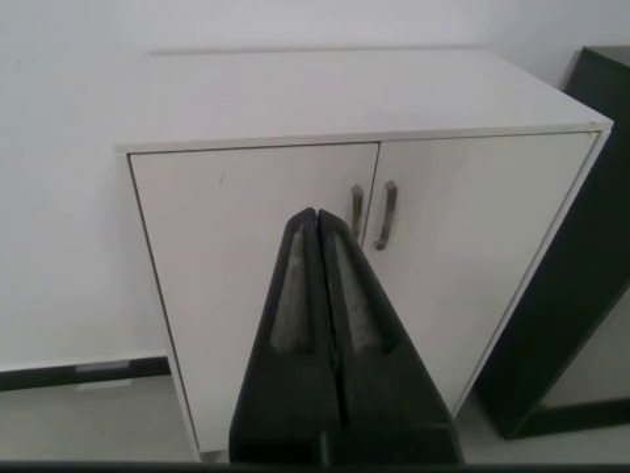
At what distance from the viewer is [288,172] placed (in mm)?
442

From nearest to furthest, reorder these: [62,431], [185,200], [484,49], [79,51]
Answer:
[185,200]
[79,51]
[484,49]
[62,431]

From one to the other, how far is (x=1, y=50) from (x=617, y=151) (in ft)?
2.874

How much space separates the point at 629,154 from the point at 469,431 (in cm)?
64.4

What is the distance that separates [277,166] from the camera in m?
0.435

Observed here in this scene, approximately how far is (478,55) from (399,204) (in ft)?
1.008

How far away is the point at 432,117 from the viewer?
0.471 metres

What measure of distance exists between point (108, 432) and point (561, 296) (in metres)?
0.938

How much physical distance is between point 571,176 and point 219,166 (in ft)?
1.357

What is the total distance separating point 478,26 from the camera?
0.657 metres

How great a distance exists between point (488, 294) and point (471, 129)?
29.7 centimetres

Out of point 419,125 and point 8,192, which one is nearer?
point 419,125

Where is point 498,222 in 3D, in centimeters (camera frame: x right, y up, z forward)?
(23.1, 1.7, 56.1)

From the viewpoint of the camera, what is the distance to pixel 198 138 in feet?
1.319

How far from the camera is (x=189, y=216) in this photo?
1.476ft

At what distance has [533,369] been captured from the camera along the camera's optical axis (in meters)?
0.863

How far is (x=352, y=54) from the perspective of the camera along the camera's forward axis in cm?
62.5

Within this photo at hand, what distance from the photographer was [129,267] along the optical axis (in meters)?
0.783

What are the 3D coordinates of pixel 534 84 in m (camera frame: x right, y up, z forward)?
(0.279, 0.194, 0.567)

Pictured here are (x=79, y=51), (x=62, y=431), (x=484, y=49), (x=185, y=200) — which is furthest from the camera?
(x=62, y=431)

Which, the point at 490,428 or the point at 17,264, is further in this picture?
the point at 490,428

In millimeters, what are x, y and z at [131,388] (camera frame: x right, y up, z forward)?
(-427, -353, 955)

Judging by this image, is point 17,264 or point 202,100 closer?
point 202,100
